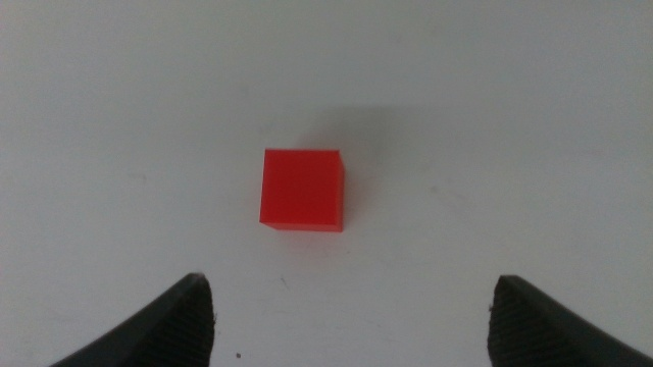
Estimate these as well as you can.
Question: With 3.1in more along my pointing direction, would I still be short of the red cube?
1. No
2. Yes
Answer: 2

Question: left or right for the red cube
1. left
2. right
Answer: 1

